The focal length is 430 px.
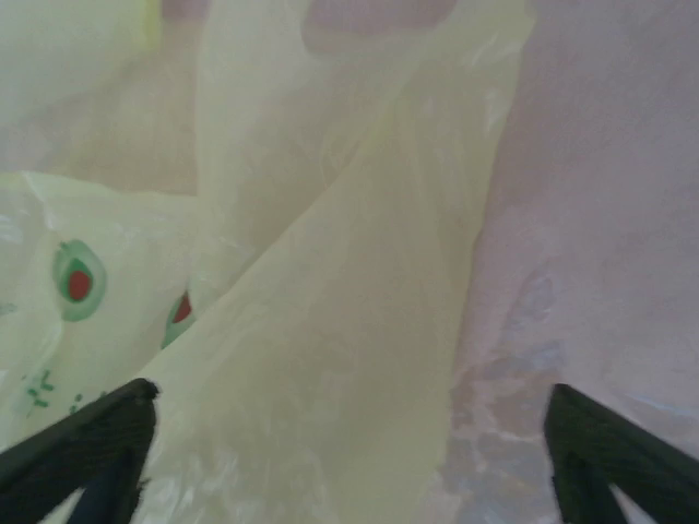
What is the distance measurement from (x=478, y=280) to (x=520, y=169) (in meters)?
0.051

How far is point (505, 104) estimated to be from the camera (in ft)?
0.629

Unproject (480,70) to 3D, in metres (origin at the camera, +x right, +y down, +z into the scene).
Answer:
(0.062, -0.088, 0.200)

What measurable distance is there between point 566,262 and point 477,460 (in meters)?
0.083

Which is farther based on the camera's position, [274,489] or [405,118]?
[405,118]

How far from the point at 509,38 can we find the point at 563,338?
5.43 inches

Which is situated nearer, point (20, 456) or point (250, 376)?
point (20, 456)

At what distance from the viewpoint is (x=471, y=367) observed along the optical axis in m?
0.171

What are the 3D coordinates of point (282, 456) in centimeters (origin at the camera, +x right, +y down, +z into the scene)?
(-2.8, 8.6, 18.6)

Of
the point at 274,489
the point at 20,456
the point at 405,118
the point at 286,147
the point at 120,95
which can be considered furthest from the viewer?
the point at 120,95

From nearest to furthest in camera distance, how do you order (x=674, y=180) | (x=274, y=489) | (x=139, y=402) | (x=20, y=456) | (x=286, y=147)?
(x=20, y=456) → (x=139, y=402) → (x=674, y=180) → (x=274, y=489) → (x=286, y=147)

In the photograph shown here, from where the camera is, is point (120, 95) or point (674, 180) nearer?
point (674, 180)

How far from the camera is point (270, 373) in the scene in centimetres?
19.1

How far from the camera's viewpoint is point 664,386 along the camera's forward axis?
0.483 ft

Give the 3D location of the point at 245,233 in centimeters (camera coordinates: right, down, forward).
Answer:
(-5.2, -1.4, 22.2)

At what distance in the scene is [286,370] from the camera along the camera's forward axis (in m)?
0.191

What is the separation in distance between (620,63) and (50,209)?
0.284 m

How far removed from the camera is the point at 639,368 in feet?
0.495

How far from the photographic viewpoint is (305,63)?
0.237m

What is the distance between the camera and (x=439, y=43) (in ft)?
0.692

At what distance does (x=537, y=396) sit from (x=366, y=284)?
81 mm

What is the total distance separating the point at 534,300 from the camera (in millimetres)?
168

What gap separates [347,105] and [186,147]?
0.102 meters
